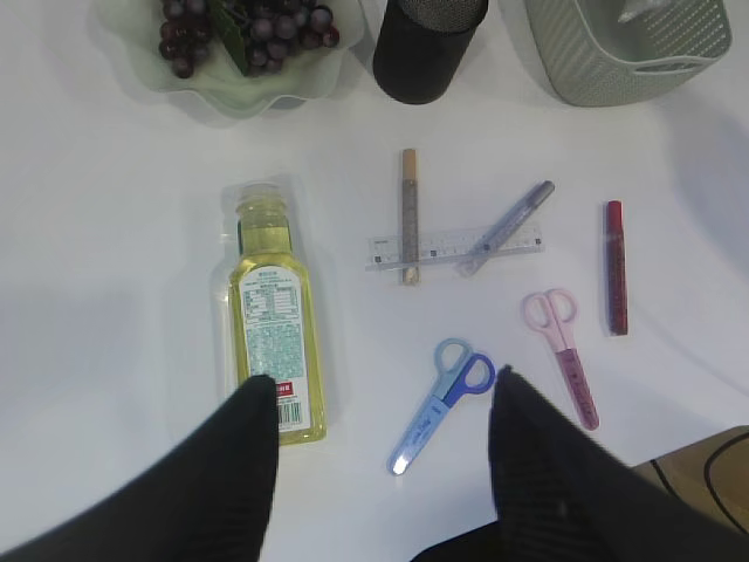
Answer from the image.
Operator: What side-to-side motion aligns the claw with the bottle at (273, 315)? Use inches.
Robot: Best guess: 3 in to the left.
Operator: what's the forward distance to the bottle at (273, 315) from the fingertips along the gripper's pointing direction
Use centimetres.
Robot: 27 cm ahead.
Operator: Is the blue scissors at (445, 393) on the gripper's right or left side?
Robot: For the blue scissors at (445, 393), it's right.
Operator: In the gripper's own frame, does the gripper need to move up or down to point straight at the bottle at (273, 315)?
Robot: In gripper coordinates, pointing straight at the bottle at (273, 315) requires the gripper to move down.
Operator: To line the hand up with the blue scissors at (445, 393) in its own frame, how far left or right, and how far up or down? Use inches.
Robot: Shift 2 in to the right and 8 in down.
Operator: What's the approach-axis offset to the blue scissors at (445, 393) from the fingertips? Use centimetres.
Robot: 30 cm forward.
